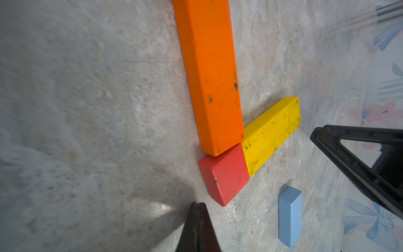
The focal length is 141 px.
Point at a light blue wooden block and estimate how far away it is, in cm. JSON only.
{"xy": [290, 218], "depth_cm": 16.3}
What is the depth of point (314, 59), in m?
0.19
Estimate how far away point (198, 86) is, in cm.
7.7
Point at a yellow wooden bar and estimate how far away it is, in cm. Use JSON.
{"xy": [270, 130], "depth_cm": 11.7}
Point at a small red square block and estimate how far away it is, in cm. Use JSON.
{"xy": [226, 172], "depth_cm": 9.2}
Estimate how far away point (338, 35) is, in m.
0.23
